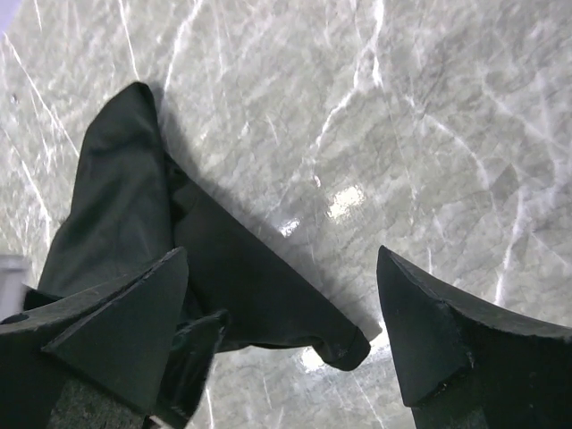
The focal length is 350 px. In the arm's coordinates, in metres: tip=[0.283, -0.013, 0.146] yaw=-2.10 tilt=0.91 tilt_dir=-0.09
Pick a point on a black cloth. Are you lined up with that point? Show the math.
Black cloth: pixel (138, 207)
Going straight down, the gripper lands at: (374, 225)
Error right in the picture ~ -0.220 m
Error up in the picture ~ 0.008 m
Picture right, in the arm's axes = (cos(yaw), sin(yaw)) = (cos(-2.10), sin(-2.10)) = (-0.505, -0.863)
Picture up, in the arm's axes = (-sin(yaw), cos(yaw)) = (0.863, -0.505)
Move = error right * picture right + error up * picture up = -0.220 * (-0.505, -0.863) + 0.008 * (0.863, -0.505) = (0.118, 0.186) m
New position = tip + move = (0.283, -0.013) + (0.118, 0.186) = (0.401, 0.173) m
Length of the move = sqrt(0.118**2 + 0.186**2) = 0.220 m
Lined up (within 0.02 m)? 0.220 >= 0.02, so no
